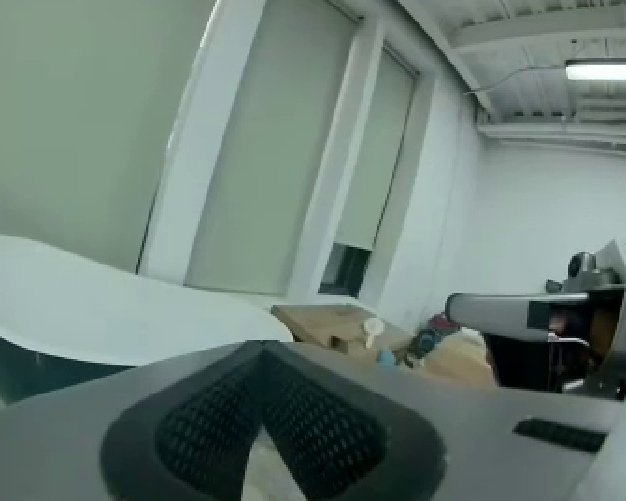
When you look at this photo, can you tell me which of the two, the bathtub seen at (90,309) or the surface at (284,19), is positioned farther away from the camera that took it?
the surface at (284,19)
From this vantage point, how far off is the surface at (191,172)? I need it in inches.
around 48.3 inches
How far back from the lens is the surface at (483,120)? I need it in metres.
around 3.080 metres
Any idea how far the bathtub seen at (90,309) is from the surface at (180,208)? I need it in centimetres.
around 61.4 centimetres
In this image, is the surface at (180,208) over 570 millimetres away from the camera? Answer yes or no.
yes
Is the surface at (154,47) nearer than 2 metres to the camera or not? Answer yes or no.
yes
